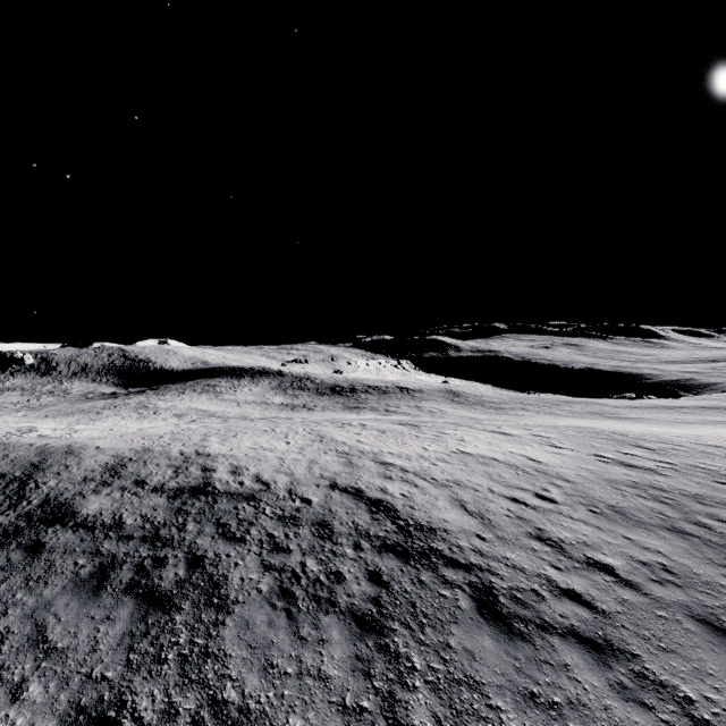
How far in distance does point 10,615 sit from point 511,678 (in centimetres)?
914

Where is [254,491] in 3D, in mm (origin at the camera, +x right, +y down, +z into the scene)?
(-3493, 4151, 11703)

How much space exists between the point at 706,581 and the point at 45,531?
15.9 metres

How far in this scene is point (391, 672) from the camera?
19.2 ft

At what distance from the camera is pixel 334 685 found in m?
5.65

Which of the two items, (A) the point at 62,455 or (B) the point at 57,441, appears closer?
(A) the point at 62,455

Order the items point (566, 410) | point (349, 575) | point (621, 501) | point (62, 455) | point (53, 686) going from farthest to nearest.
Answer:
point (566, 410), point (62, 455), point (621, 501), point (349, 575), point (53, 686)

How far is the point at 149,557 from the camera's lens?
8523mm

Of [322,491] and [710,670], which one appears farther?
[322,491]

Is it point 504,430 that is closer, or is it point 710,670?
point 710,670

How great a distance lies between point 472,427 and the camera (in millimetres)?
23172

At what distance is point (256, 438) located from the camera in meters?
18.6

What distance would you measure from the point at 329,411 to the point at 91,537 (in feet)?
139

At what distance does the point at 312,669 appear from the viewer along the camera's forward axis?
5.90 meters

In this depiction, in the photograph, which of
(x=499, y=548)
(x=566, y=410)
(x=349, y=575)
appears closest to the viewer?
(x=349, y=575)

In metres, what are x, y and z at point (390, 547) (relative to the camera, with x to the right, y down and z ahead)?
(0.68, 4.54, 8.95)

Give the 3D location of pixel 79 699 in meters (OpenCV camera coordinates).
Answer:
(-4.25, 5.06, 5.46)

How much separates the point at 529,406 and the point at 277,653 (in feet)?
181

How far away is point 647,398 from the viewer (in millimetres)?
72250

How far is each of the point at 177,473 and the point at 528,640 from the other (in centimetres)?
1166

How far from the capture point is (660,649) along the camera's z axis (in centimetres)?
630

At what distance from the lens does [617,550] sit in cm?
901

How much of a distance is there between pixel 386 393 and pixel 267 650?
196ft
